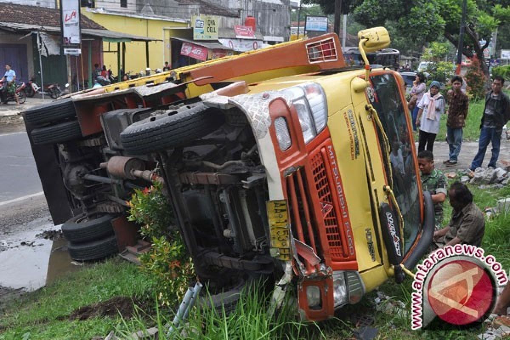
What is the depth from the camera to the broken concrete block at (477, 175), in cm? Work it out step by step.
Edges: (477, 167), (477, 184)
Physical size across the line of sight: about 25.2 cm
Size in pixels = 184 - 167 = 17 px
Focal length: about 580 px
Distance = focal length * physical size / size in pixels = 580 * 25.2 / 17 = 859.8 cm
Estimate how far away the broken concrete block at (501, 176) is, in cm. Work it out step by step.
Edges: (501, 167), (501, 183)
Physical size across the line of sight: about 24.6 cm
Size in pixels = 183 - 167 = 16 px
Distance = focal length * physical size / size in pixels = 580 * 24.6 / 16 = 891.8 cm
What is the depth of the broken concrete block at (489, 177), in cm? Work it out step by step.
Edges: (490, 167), (490, 184)
Physical size across the line of sight: about 24.8 cm
Size in pixels = 184 - 167 = 17 px
Distance = focal length * physical size / size in pixels = 580 * 24.8 / 17 = 846.1 cm
